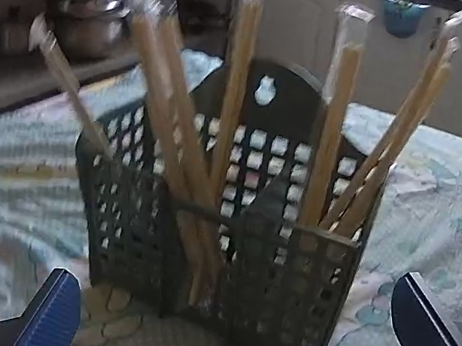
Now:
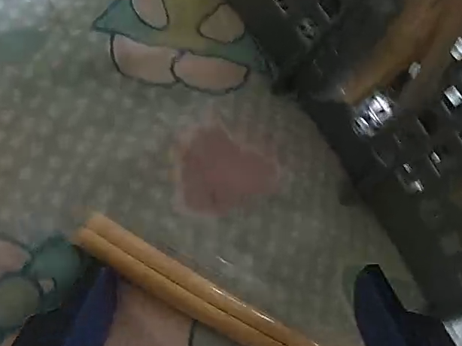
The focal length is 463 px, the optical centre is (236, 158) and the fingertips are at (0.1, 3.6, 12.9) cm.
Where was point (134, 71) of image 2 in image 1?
[86, 344]
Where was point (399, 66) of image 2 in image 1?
[204, 276]
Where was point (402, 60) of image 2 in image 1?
[200, 272]
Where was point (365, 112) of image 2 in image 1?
[202, 305]
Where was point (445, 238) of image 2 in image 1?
[281, 336]
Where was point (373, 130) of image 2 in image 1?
[210, 312]
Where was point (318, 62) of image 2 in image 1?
[168, 293]
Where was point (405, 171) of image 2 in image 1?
[237, 319]
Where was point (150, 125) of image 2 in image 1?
out of view
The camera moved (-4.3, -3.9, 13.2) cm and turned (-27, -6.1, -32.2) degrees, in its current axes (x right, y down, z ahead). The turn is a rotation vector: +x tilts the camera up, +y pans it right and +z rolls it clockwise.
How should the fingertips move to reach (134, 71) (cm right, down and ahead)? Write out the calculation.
Same point in image 1: (86, 344)
Lens distortion: too large to triangulate
Depth by eye ≈ 14.5 cm
Right of the camera = (x − centre x) × depth / focal length = (134 − 236) × 14.5 / 463 = -3.2 cm
Down from the camera = (y − centre y) × depth / focal length = (71 − 158) × 14.5 / 463 = -2.7 cm
Offset = (right, down, depth) − fingertips = (-3.2, -2.7, 14.5) − (0.1, 3.6, 12.9) = (-3.3, -6.3, 1.6) cm
Between the fingers? no
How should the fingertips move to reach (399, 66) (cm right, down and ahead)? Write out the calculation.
Same point in image 1: (204, 276)
Lens distortion: too large to triangulate
Depth by eye ≈ 13.9 cm
Right of the camera ≈ 5.2 cm
Down from the camera ≈ -2.9 cm
Offset = (right, down, depth) − fingertips = (5.2, -2.9, 13.9) − (0.1, 3.6, 12.9) = (5.1, -6.5, 1.0) cm
Between the fingers? no
